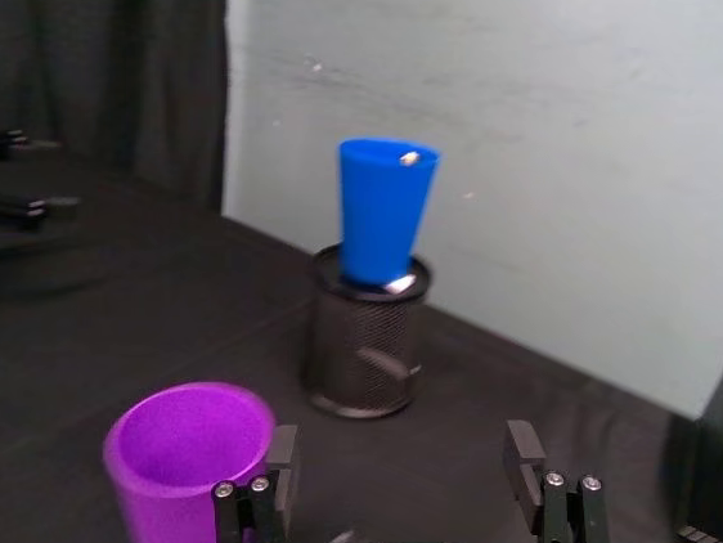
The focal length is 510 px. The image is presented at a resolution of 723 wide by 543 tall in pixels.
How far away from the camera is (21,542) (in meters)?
0.24

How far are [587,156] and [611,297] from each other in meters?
0.20

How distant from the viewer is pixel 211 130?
0.98 meters

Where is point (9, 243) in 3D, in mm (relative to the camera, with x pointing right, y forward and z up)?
(-364, 522, 29)

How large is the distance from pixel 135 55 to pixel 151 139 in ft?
0.48

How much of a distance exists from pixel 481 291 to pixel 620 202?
9.86 inches

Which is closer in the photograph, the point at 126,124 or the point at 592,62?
the point at 592,62

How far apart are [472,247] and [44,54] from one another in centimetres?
73.0

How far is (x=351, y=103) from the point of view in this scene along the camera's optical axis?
34.33 inches

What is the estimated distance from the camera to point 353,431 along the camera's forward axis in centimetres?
34.2

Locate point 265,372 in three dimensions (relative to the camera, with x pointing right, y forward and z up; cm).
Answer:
(-7.3, 38.9, -7.8)

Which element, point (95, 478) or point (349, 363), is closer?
point (95, 478)

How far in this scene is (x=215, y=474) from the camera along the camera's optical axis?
25.0 centimetres

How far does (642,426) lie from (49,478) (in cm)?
41.1

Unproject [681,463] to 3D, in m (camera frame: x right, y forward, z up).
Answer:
(0.232, 0.362, -0.140)

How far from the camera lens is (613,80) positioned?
64.3 cm

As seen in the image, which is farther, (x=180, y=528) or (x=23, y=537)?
(x=23, y=537)

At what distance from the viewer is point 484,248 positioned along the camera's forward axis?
2.651ft

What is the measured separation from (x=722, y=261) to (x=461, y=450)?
19.76 inches

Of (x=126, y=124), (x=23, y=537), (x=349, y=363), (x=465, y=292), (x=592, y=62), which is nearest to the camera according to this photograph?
(x=23, y=537)

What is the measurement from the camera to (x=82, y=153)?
857 mm

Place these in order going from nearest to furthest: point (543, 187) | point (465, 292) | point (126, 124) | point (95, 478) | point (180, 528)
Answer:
point (180, 528) → point (95, 478) → point (543, 187) → point (465, 292) → point (126, 124)

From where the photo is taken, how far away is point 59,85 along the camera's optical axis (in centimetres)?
80.6
